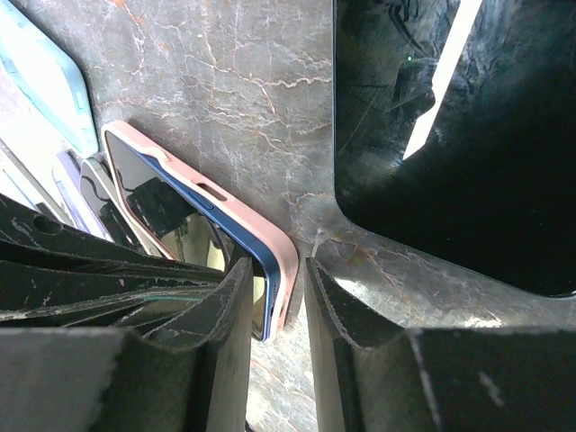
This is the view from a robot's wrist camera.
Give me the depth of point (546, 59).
0.065 metres

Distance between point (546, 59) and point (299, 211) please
0.093 metres

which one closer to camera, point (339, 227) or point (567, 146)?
point (567, 146)

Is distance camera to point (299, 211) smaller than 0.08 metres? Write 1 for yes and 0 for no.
0

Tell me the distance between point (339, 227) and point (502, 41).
0.077 metres

